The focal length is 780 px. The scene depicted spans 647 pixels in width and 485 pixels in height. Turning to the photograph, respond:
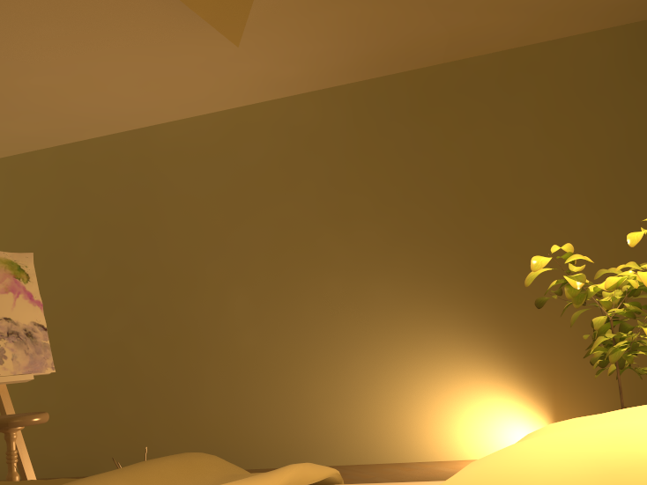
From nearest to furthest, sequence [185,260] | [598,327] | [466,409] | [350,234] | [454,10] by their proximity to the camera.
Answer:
[598,327] → [454,10] → [466,409] → [350,234] → [185,260]

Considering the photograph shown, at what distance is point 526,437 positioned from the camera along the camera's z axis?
1.35m

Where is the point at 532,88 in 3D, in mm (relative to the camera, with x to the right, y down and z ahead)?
(1236, -910, 4636)

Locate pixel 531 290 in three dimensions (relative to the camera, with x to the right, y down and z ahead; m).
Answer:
(1.21, 0.28, 4.52)

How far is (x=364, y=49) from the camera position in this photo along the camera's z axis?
177 inches

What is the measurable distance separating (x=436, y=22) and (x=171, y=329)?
105 inches

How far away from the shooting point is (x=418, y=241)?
4.78 m

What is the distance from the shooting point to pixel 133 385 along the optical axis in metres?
5.38

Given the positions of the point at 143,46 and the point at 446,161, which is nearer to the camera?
the point at 143,46

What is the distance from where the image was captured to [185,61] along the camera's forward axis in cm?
443

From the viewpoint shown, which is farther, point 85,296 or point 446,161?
point 85,296

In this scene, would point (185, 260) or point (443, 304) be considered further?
point (185, 260)

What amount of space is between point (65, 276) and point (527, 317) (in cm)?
327

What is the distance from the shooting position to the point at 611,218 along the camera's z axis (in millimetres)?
4407

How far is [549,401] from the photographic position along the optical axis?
174 inches

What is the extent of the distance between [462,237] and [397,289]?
504 millimetres

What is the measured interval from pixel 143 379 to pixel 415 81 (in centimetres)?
270

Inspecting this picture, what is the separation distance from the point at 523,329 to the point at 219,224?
2100mm

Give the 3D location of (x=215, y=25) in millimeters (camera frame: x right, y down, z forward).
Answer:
(-467, -938, 3419)

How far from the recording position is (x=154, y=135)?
5.52 m

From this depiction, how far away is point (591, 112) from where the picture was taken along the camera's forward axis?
4505mm

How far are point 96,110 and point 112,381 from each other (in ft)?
6.10

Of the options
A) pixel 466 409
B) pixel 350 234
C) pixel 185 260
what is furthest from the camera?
pixel 185 260
